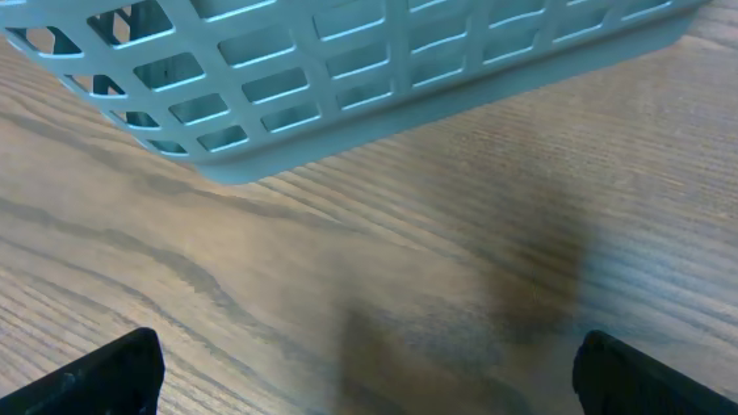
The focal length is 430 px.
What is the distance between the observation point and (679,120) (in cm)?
22.5

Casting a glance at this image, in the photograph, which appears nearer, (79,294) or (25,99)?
(79,294)

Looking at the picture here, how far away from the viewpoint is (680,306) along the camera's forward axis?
0.181m

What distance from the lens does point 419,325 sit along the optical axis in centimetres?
19.3

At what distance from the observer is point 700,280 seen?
184 mm

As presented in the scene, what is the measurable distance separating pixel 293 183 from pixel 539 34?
14.5 centimetres

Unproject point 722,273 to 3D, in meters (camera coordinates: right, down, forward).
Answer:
(0.154, 0.029, 0.185)

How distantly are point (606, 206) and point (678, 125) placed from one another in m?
0.066

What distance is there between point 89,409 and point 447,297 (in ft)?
0.495

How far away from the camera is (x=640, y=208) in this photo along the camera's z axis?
0.670ft

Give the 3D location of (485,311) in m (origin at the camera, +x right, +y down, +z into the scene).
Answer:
(0.052, 0.047, 0.192)

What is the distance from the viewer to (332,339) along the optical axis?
19.6 cm

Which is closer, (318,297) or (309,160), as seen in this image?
(318,297)

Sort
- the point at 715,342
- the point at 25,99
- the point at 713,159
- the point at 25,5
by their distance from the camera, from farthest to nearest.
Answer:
the point at 25,99, the point at 713,159, the point at 715,342, the point at 25,5

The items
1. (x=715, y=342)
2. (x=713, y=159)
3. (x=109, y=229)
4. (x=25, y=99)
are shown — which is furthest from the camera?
(x=25, y=99)

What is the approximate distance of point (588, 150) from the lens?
22.4cm

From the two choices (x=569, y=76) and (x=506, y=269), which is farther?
(x=569, y=76)

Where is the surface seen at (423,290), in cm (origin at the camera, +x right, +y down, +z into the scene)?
(2.5, 3.9, 20.1)

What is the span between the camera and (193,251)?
230 mm

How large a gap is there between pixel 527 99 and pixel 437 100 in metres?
0.059

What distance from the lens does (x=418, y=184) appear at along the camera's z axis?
229 mm

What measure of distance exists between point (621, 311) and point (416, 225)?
3.86 inches

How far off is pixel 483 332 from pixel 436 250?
44 millimetres
